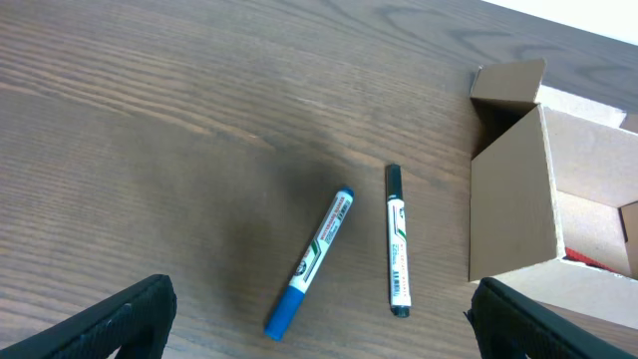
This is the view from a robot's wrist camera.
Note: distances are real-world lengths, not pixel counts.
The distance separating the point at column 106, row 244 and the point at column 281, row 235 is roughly 14 centimetres.
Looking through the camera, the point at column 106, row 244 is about 25 centimetres away.
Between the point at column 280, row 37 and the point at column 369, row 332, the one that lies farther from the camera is the point at column 280, row 37.
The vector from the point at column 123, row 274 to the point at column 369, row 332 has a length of 20 centimetres.
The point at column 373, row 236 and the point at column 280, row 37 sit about 26 centimetres from each other.
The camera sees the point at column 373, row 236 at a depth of 30 centimetres.
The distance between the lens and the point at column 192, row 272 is 26 centimetres.
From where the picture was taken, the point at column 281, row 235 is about 28 centimetres away.
